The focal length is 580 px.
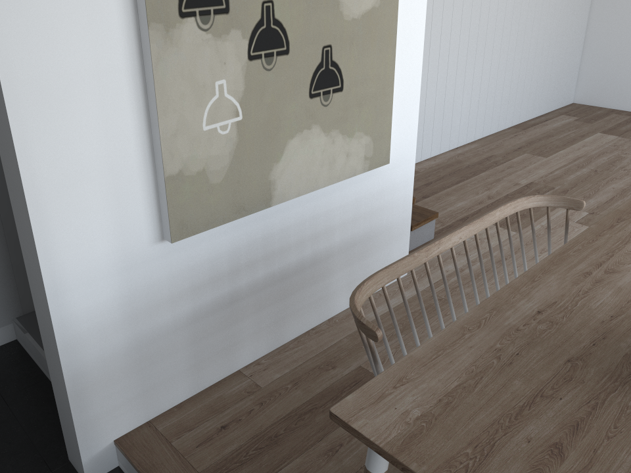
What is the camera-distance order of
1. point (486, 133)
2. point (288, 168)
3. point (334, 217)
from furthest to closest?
point (486, 133)
point (334, 217)
point (288, 168)

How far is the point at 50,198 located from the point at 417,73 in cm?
196

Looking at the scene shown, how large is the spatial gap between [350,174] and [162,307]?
3.57 ft

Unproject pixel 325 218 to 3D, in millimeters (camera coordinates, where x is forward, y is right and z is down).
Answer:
(2857, 49, -90)

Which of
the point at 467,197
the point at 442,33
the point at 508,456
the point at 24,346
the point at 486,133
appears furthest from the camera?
the point at 486,133

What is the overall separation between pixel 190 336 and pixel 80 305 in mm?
553

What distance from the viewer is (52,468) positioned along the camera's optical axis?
7.85 feet

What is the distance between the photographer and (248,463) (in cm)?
226

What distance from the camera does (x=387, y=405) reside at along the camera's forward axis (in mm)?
1478

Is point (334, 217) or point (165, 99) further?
point (334, 217)

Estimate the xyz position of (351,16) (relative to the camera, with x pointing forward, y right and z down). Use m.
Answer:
(2.46, 0.15, -0.94)

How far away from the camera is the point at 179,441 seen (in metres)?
2.35

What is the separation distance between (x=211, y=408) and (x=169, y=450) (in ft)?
0.89

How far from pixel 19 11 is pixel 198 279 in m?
1.21

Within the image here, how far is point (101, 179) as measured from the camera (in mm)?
1943

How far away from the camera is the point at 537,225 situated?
13.8ft

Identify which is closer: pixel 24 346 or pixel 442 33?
pixel 24 346

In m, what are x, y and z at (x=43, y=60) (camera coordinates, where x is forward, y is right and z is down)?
(1.68, -0.82, -0.53)

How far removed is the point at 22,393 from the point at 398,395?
6.94 ft

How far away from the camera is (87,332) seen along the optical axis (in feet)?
6.88

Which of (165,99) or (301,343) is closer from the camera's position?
(165,99)

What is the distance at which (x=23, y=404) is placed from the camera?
2.72 m

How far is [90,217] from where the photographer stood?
1.96 m
